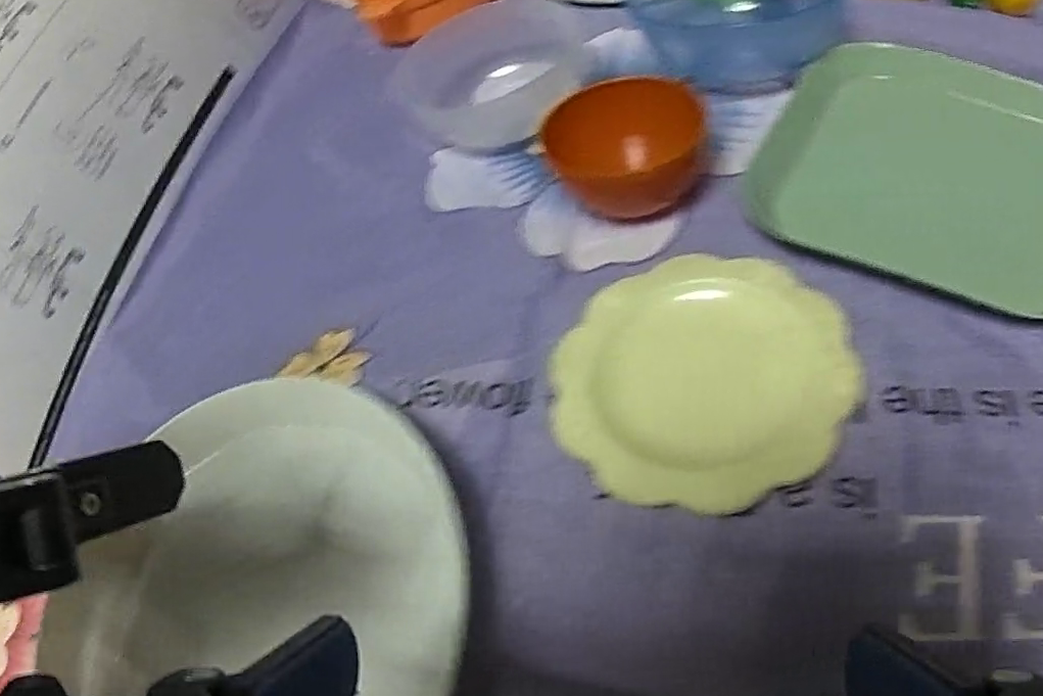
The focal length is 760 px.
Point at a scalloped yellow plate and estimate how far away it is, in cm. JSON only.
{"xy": [705, 384], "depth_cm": 24.3}
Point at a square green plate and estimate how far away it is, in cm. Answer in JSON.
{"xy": [940, 175], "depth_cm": 27.3}
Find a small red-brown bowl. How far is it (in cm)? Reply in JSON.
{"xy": [628, 144], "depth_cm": 29.6}
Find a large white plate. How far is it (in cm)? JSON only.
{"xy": [306, 548], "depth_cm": 24.0}
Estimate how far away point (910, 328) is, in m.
0.242
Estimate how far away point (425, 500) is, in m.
0.226
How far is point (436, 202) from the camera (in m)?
0.327
